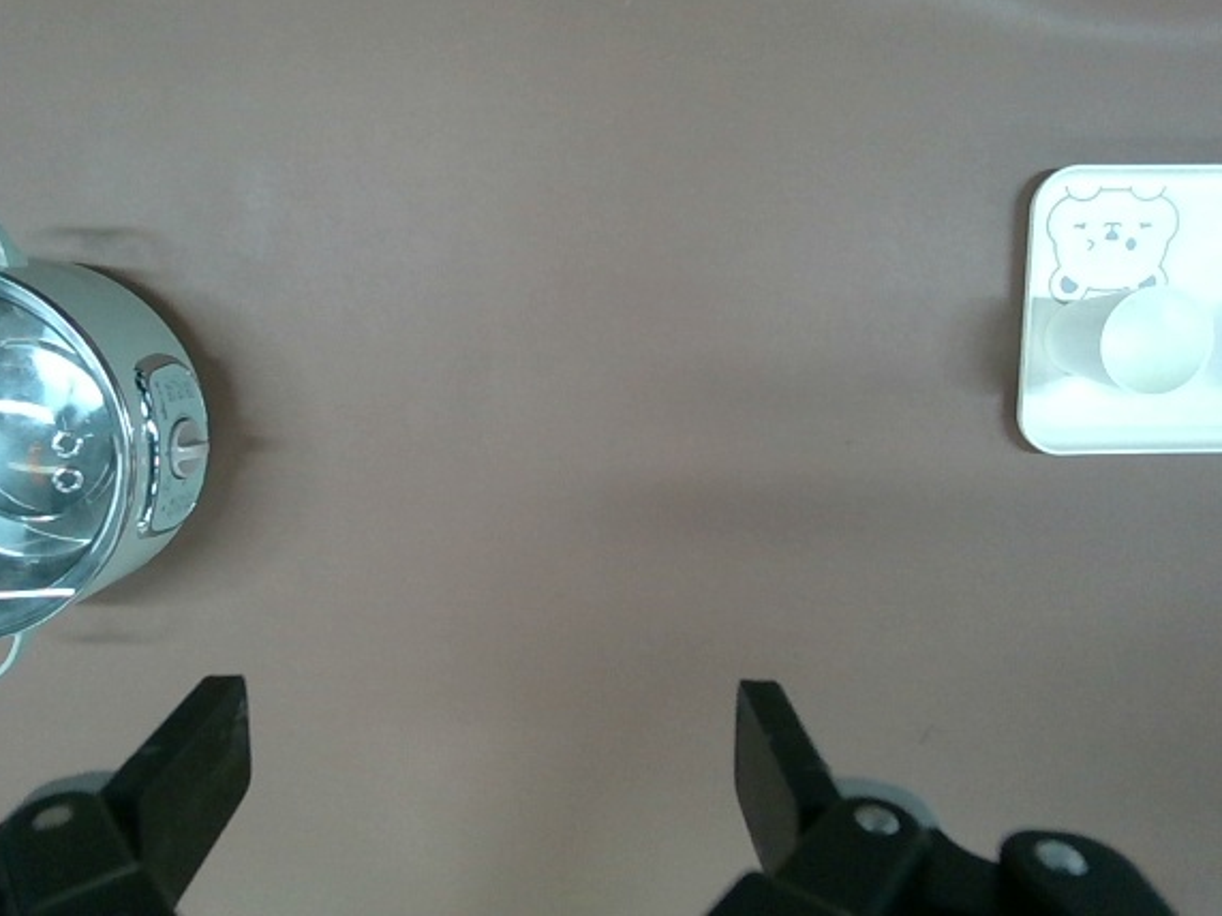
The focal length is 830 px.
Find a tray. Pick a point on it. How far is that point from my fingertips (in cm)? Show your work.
Where the fingertips would meet: at (491, 725), depth ~ 16.4 cm
Tray: at (1051, 424), depth ~ 64.3 cm
Forward = object depth - fingertip depth = 64.3 - 16.4 = 47.9 cm
Right of the fingertips ~ 40.7 cm
Down from the fingertips ~ -5.2 cm
Total distance = sqrt(forward**2 + right**2 + down**2) = sqrt(47.9**2 + 40.7**2 + (-5.2)**2) = 63.1 cm
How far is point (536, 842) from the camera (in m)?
0.687
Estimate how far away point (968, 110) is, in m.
0.622
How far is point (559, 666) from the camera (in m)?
0.669
